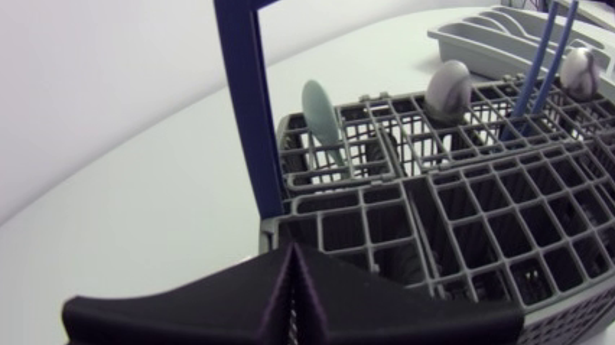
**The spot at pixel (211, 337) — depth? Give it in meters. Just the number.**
0.036

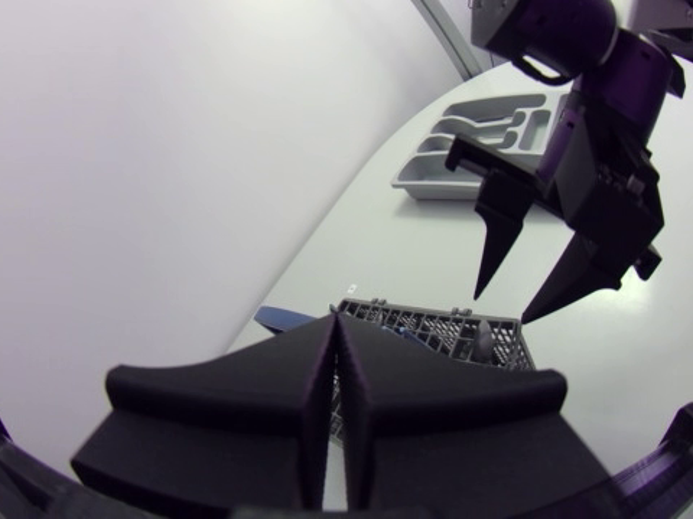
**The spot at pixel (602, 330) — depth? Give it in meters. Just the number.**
0.263

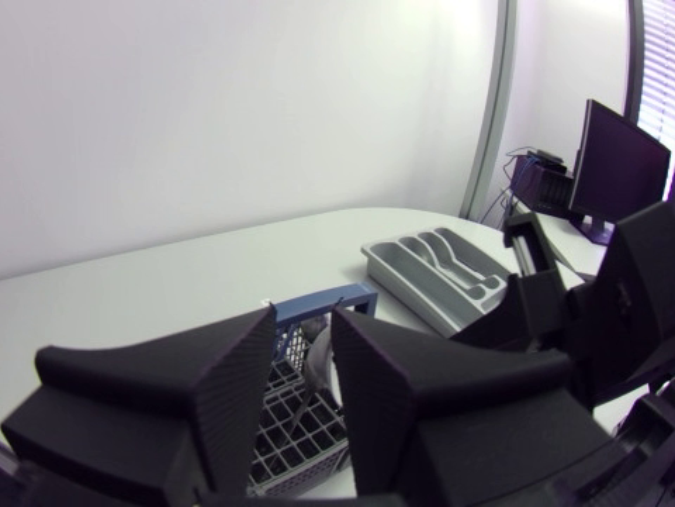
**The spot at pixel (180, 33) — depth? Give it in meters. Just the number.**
0.446

